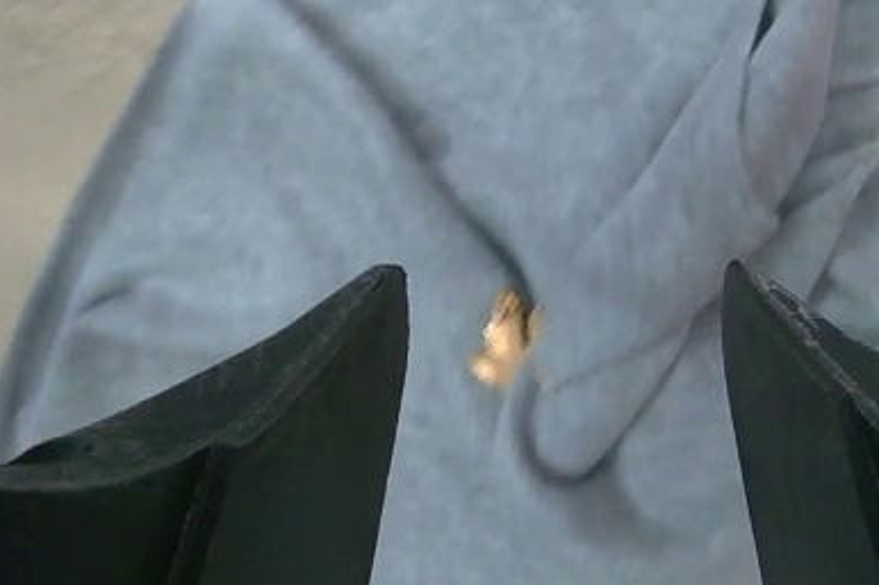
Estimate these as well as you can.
Along the gripper's pointing direction, the brooch at column 504, row 335 lies ahead of the fingertips by 1.9 in.
To be in line with the brooch at column 504, row 335, the fingertips should slide 0.7 in to the left.
Measured left/right from the fingertips, the shirt at column 506, row 73 sits 0.7 in to the left.
For the fingertips to be even with the shirt at column 506, row 73, the arm must advance 4.7 in.
